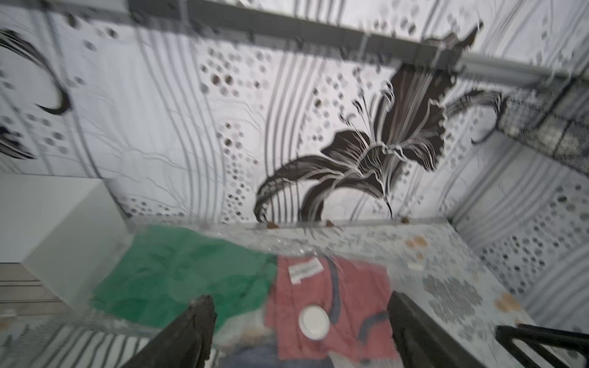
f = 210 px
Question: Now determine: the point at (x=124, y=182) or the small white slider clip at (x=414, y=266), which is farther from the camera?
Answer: the small white slider clip at (x=414, y=266)

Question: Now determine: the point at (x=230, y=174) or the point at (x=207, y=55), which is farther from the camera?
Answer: the point at (x=230, y=174)

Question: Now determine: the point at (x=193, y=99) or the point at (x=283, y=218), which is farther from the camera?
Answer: the point at (x=283, y=218)

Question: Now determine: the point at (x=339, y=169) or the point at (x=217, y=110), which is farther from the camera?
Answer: the point at (x=339, y=169)

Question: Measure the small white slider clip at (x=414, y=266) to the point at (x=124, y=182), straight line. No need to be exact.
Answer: about 0.71 metres

